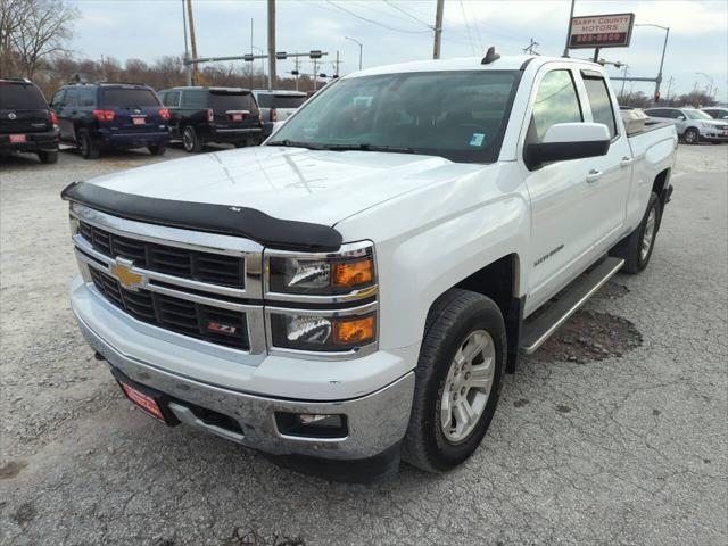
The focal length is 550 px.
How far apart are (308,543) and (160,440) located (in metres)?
1.07

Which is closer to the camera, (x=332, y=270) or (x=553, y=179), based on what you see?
(x=332, y=270)

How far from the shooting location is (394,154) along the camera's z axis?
2.96 m

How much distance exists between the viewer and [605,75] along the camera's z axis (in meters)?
4.43

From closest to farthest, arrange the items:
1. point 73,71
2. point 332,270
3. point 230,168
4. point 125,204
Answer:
point 332,270 < point 125,204 < point 230,168 < point 73,71

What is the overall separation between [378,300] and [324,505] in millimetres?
1105

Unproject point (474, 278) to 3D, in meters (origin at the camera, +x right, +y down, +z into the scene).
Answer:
(0.55, 0.03, 2.73)

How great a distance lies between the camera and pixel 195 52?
38.7 meters

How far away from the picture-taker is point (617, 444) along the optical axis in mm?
2850

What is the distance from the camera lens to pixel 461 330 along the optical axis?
2.28 metres

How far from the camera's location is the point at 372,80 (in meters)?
3.75

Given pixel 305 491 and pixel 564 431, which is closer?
pixel 305 491

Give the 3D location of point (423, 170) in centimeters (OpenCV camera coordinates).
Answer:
(28, -48, 255)

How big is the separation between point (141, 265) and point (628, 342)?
136 inches

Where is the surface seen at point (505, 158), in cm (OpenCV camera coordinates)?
(71, -57, 275)

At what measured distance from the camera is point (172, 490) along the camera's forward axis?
98.5 inches

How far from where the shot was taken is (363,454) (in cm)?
203

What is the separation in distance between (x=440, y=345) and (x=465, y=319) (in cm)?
20

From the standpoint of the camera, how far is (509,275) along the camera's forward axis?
2.80 m

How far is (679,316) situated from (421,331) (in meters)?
3.51

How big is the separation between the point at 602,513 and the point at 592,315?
8.10ft

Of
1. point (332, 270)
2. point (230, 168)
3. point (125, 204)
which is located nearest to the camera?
point (332, 270)

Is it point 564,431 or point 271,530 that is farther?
point 564,431
